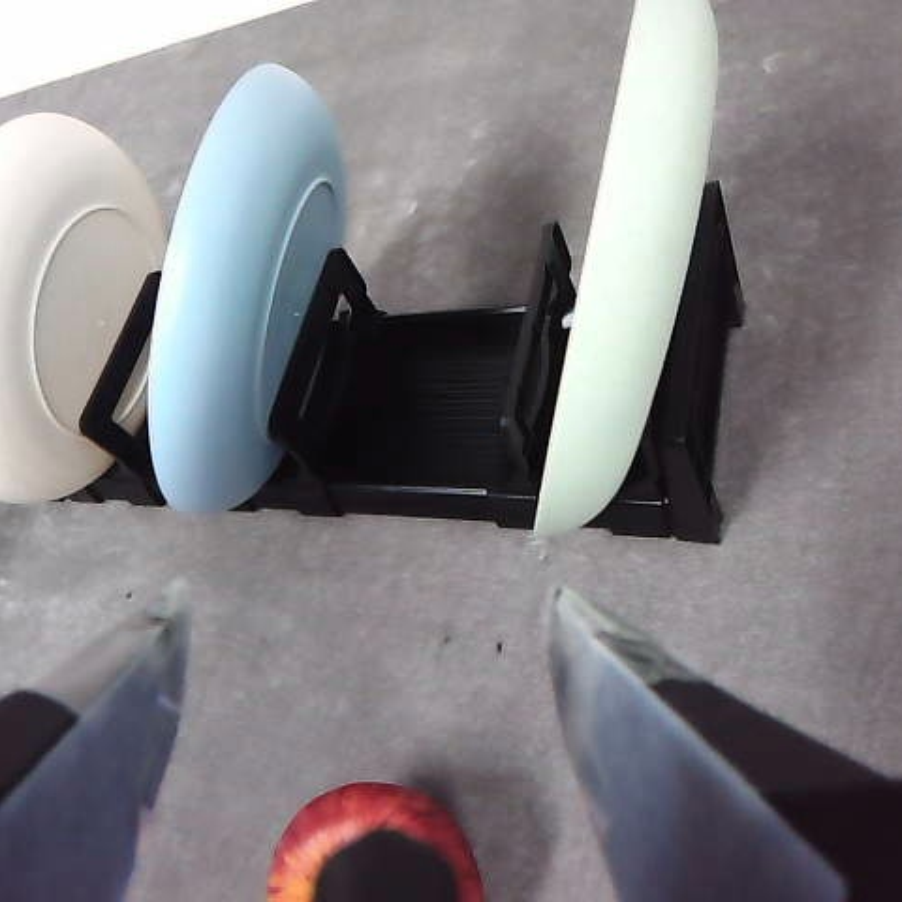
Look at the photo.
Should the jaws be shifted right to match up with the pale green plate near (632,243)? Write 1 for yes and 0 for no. 1
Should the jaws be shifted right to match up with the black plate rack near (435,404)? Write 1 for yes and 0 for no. 1
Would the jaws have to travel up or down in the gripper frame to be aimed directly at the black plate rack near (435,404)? down
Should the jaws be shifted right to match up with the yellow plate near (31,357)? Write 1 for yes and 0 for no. 0
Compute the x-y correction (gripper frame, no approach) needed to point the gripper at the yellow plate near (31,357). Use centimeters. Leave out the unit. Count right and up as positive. (-16.2, -3.4)
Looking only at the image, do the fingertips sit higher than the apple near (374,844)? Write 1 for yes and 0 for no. 1
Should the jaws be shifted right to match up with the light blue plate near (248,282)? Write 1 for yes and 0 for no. 0
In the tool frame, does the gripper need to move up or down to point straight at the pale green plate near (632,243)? up
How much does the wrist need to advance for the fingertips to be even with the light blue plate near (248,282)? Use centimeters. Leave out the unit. 19.1
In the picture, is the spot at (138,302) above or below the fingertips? above
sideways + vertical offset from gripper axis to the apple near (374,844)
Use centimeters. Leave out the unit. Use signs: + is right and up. (0.1, -14.7)
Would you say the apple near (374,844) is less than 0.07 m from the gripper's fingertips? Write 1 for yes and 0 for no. 0
